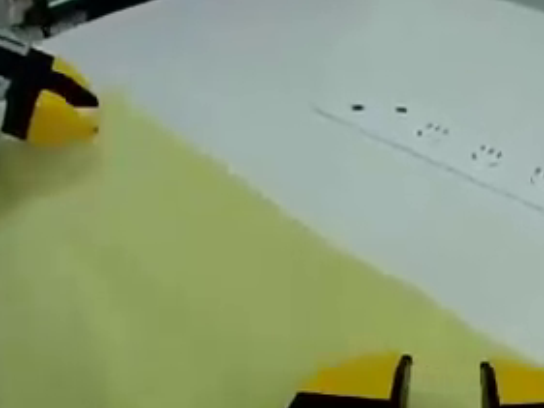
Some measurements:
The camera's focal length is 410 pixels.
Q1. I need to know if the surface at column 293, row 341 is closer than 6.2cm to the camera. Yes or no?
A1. No

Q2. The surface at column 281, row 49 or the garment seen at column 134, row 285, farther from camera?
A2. The surface at column 281, row 49 is deeper.

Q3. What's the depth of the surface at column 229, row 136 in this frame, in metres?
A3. Somewhere near 0.273m.

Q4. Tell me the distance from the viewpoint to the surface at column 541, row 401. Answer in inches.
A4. Estimated at 2.7in.

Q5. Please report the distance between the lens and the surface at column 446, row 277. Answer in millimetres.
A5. Looks like 171mm.

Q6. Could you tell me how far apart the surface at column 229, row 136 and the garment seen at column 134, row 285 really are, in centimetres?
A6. Around 12.9cm.

